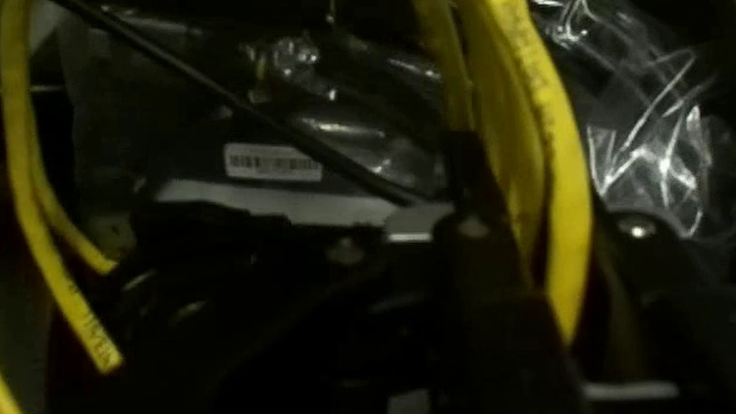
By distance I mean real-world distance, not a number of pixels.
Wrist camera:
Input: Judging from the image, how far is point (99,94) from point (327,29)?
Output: I'd say 70 mm.
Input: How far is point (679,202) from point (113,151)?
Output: Roughly 157 mm.
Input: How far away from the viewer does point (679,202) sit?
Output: Approximately 199 mm.
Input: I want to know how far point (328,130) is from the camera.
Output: Roughly 247 mm from the viewpoint.
